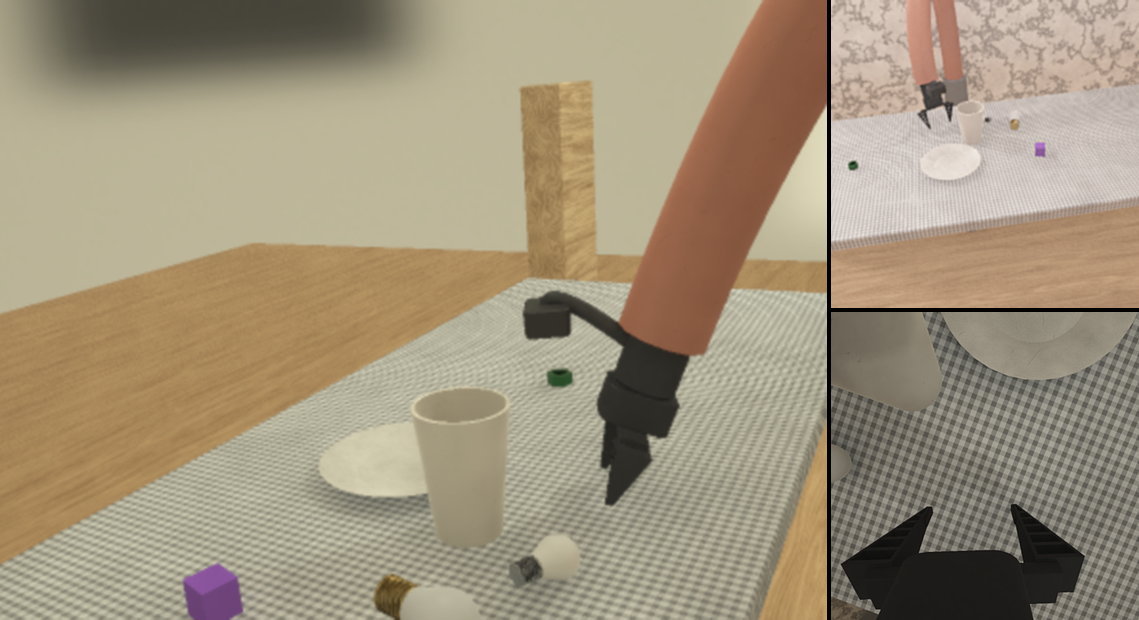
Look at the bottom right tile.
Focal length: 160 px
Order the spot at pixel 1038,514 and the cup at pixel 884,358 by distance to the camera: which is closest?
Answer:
the cup at pixel 884,358
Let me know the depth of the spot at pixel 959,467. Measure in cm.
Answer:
about 14.2cm
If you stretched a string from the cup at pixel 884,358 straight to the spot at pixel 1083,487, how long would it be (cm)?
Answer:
about 16.2cm
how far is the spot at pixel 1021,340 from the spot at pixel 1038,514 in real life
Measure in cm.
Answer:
about 14.8cm
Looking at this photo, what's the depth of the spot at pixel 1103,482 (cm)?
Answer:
about 14.1cm
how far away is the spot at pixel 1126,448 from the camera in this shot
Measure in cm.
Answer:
about 14.0cm
